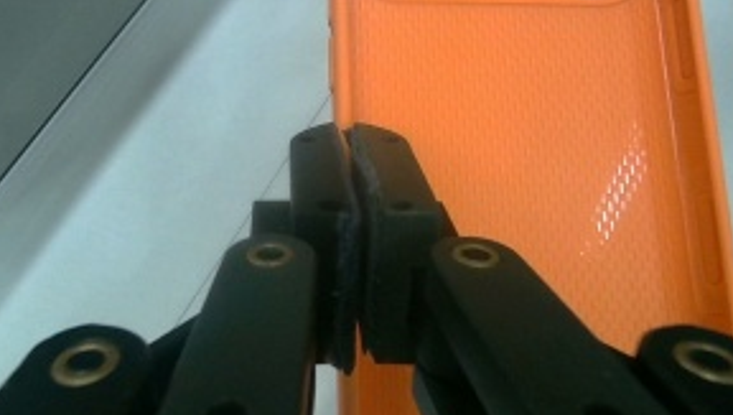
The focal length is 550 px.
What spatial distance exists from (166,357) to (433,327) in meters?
0.036

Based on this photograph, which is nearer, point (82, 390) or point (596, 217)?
point (82, 390)

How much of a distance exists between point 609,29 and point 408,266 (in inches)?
2.82

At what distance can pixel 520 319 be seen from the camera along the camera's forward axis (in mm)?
65

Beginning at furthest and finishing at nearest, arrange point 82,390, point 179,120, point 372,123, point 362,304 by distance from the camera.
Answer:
point 179,120 > point 372,123 > point 362,304 > point 82,390

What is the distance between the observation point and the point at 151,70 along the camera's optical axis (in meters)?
0.194

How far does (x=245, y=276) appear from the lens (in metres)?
0.070

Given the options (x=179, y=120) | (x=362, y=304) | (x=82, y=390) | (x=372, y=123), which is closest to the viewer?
(x=82, y=390)

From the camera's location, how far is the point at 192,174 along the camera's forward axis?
183 millimetres

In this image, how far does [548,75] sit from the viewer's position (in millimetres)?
115

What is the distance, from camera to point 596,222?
11.0 centimetres

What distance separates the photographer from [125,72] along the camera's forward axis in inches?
7.58

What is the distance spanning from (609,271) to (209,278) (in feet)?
0.380

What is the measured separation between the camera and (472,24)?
0.377 ft

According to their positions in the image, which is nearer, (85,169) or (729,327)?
(729,327)

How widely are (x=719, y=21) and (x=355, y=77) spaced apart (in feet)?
0.557

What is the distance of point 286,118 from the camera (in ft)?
0.629

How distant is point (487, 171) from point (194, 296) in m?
0.105

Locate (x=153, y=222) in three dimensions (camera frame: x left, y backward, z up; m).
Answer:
(0.071, -0.177, -0.005)

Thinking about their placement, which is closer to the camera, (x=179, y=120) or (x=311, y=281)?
(x=311, y=281)

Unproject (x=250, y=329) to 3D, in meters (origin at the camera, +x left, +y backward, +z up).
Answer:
(0.013, -0.060, -0.014)

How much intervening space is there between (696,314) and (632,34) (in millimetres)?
56

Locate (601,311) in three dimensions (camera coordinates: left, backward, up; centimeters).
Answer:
(-4.4, -10.8, -2.0)
